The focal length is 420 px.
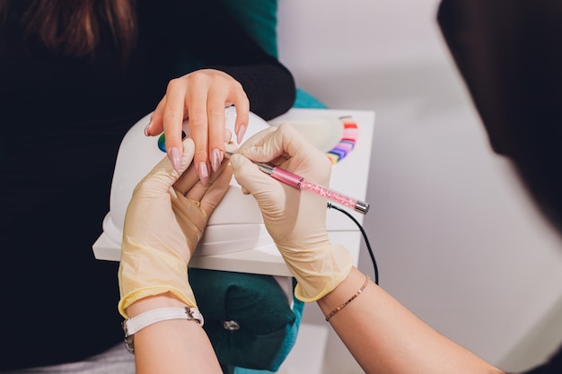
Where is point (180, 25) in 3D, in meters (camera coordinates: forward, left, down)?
(0.77, 0.19, -0.30)

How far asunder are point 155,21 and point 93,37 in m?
0.11

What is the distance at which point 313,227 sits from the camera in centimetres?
52

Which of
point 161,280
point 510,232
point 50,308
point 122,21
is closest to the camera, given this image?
point 161,280

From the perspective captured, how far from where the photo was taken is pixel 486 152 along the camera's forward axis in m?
0.91

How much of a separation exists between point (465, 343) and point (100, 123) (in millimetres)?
1005

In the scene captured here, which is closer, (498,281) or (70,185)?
(70,185)

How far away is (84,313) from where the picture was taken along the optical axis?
641mm

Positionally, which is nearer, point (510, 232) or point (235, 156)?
point (235, 156)

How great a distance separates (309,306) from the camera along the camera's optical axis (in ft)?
3.64

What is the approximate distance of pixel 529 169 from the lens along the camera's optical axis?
0.83 m

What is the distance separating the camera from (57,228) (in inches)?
26.4

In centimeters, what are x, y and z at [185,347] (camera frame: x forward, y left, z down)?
(46, 10, 18)

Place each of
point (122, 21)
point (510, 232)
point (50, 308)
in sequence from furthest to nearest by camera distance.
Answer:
point (510, 232) → point (122, 21) → point (50, 308)

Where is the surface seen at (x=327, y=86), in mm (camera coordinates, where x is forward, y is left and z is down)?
(975, -107, -233)

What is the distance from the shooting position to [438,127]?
0.93m

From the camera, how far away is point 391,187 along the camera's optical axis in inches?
40.4

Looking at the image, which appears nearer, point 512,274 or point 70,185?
point 70,185

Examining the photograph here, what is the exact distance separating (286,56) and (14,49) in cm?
53

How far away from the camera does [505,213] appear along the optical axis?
3.12 ft

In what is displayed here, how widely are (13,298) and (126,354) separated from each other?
19 centimetres

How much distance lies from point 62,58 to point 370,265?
0.84 meters

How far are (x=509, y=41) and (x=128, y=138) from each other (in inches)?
26.8
